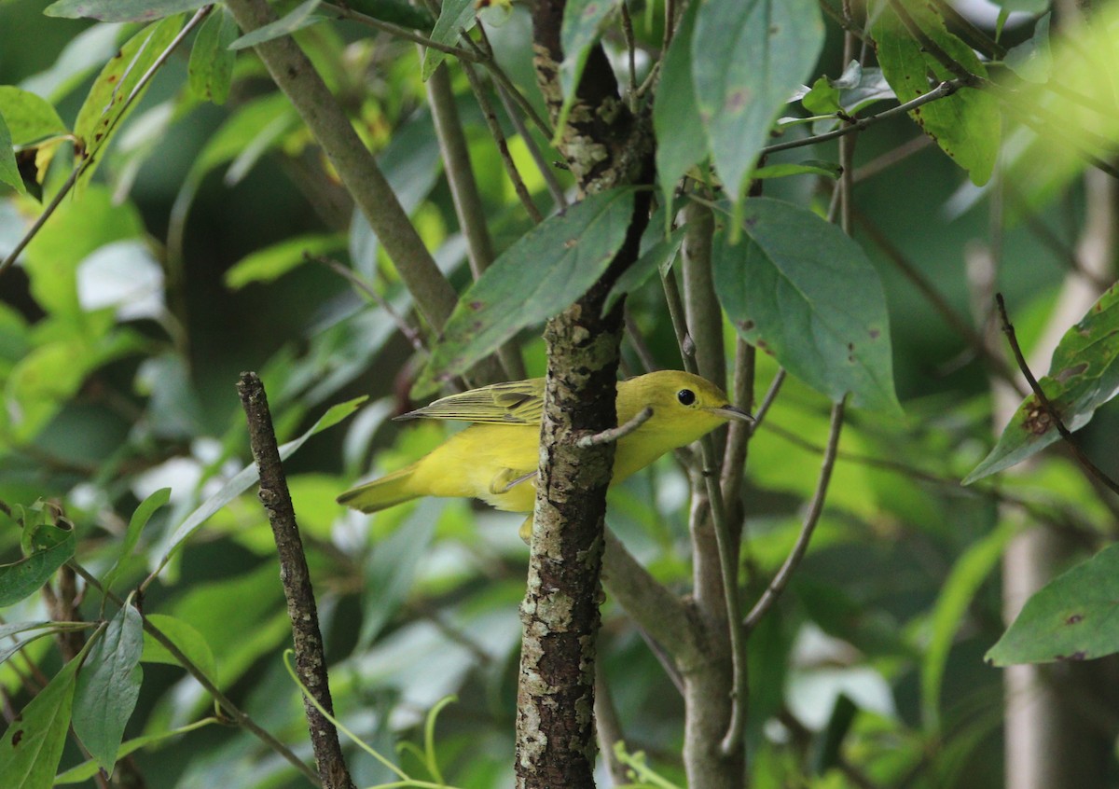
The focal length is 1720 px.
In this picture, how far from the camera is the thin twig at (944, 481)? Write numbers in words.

sixty-two centimetres

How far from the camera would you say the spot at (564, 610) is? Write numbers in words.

forty-four centimetres

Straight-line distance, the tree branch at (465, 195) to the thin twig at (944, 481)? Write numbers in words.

twenty centimetres

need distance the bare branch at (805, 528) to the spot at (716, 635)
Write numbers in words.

five centimetres

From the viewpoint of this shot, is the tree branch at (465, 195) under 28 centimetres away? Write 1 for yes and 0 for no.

0

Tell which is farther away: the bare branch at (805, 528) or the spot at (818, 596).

the spot at (818, 596)

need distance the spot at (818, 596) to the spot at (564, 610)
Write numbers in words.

thirty centimetres

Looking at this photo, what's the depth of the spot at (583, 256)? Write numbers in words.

thirty-seven centimetres

